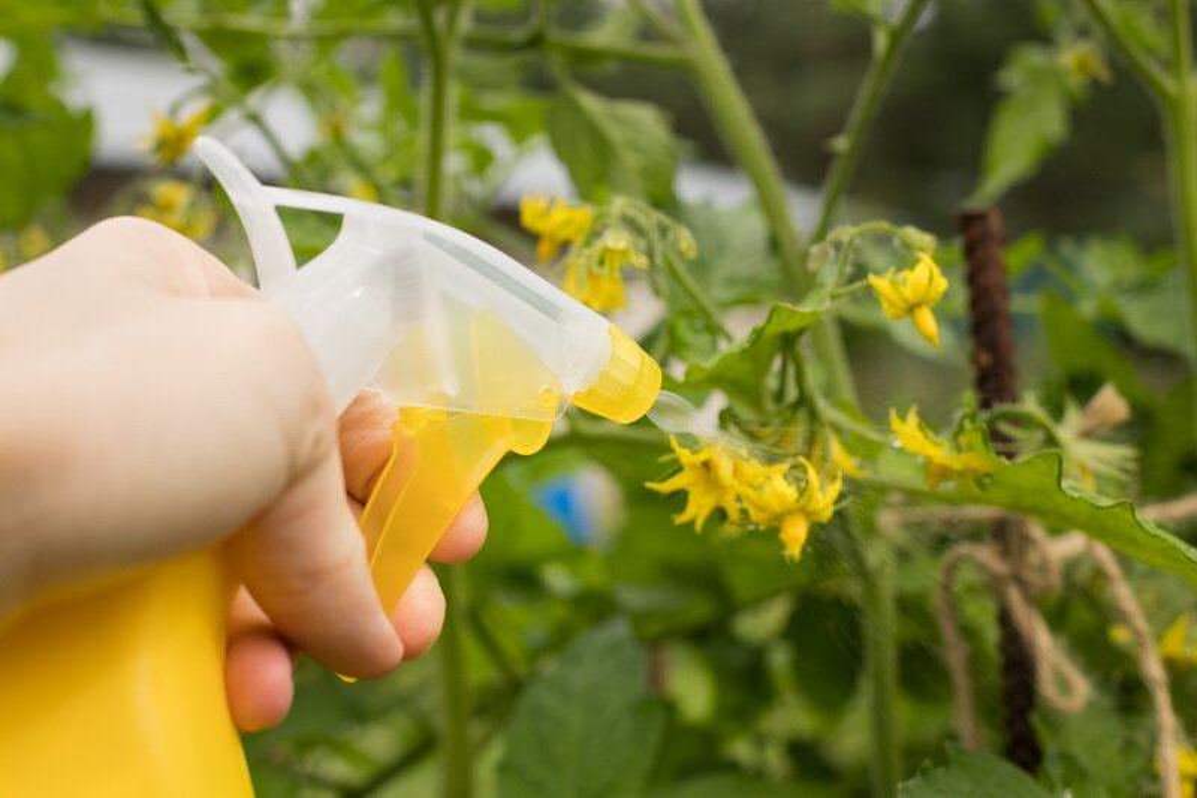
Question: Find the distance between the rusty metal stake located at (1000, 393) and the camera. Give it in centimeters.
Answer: 57.5 cm.

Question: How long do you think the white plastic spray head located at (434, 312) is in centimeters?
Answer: 11.2 cm.

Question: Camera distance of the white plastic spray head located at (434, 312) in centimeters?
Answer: 39.8 cm.

